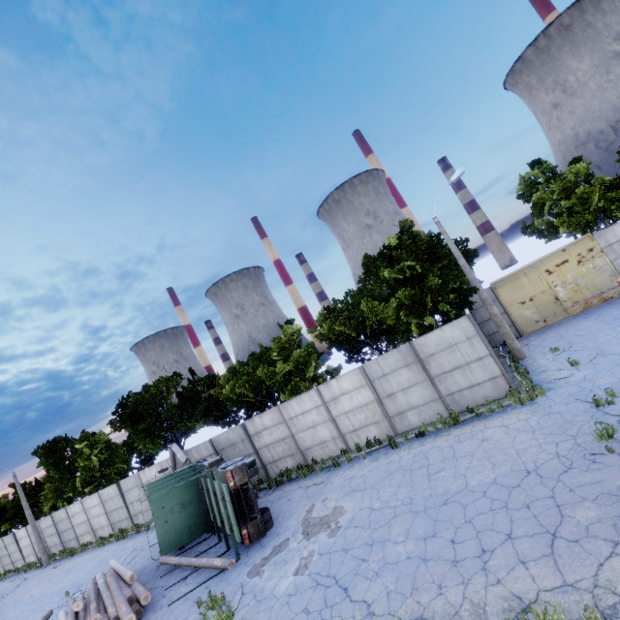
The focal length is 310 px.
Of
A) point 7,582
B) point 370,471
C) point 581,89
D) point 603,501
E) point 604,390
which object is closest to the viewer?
point 603,501

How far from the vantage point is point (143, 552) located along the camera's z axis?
58.4 ft

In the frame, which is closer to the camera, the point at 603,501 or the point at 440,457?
the point at 603,501

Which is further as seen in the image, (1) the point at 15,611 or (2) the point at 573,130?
(2) the point at 573,130

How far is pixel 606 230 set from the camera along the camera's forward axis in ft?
57.9

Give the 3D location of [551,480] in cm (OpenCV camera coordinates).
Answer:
(591, 416, 758)

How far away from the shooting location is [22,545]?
32344mm

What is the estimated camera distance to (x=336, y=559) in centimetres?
884

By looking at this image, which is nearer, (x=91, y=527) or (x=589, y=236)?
(x=589, y=236)

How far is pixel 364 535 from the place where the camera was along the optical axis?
9219 mm

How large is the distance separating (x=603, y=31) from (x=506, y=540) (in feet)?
342

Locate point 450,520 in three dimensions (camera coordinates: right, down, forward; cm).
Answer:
(364, 544, 801)

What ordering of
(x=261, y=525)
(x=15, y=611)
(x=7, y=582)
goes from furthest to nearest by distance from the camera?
(x=7, y=582) → (x=15, y=611) → (x=261, y=525)

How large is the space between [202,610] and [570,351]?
17529 mm

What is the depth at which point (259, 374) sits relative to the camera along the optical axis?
19.0 metres

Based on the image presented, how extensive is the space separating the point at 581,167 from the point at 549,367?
65.4ft

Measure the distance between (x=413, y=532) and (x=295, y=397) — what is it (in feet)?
31.2

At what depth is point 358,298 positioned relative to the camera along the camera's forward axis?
20.4 metres

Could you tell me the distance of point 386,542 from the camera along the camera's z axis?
8.48m

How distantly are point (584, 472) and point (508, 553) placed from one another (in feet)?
9.33

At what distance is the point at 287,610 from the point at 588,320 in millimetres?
19152

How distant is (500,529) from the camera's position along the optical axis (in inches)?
275

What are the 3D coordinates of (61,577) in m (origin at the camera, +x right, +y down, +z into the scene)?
(-17.31, 18.66, 21.59)
